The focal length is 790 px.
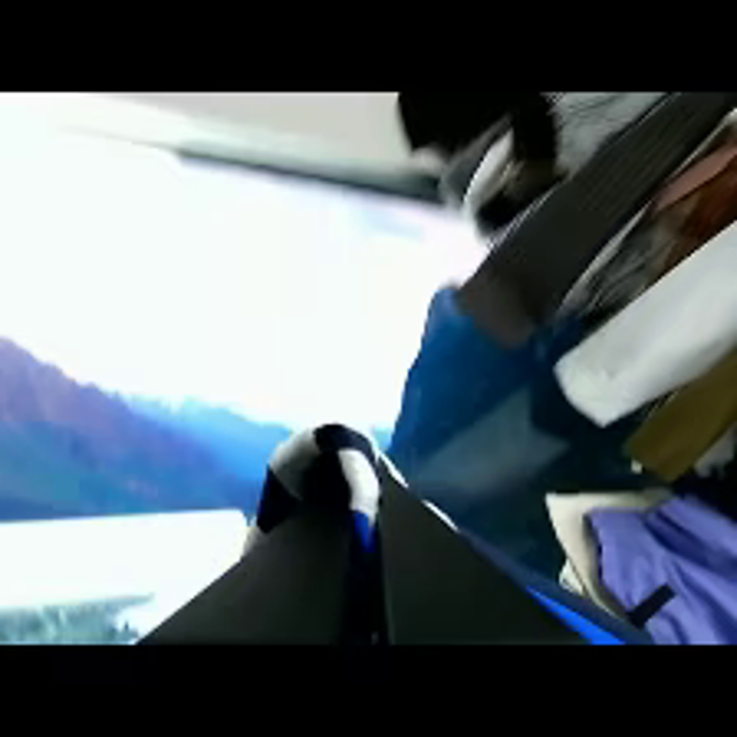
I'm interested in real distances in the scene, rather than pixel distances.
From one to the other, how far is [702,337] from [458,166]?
0.473m

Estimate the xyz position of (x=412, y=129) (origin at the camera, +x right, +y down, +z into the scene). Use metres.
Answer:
(0.107, -0.388, 1.218)

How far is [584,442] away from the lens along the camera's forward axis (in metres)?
1.031

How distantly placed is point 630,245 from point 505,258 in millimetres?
163

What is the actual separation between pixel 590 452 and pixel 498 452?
126mm

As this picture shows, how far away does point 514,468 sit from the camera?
1.001m

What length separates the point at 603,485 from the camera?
1.018m

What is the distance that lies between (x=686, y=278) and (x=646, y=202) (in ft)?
0.344

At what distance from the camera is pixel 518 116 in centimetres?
106.2

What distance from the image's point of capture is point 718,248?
0.862m

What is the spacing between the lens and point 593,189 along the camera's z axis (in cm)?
96.6

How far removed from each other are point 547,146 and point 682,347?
326 millimetres

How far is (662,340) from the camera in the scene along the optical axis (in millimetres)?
918

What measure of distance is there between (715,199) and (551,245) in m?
0.205

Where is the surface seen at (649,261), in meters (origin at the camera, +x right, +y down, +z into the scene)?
(0.377, -0.148, 0.973)

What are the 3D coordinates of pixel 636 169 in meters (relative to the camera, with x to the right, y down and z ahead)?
(0.342, -0.248, 0.923)

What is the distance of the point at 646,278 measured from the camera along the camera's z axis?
988 mm

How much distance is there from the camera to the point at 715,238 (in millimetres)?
869
